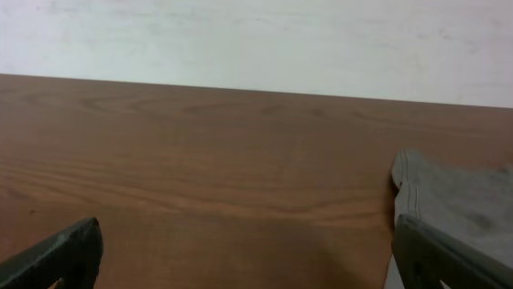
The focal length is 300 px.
Tell me whether the gray cloth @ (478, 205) is left or right of the end effector. Right, as far as I can tell.
What's the depth to the gray cloth? Give it in mm. The gray cloth sits about 347 millimetres away.
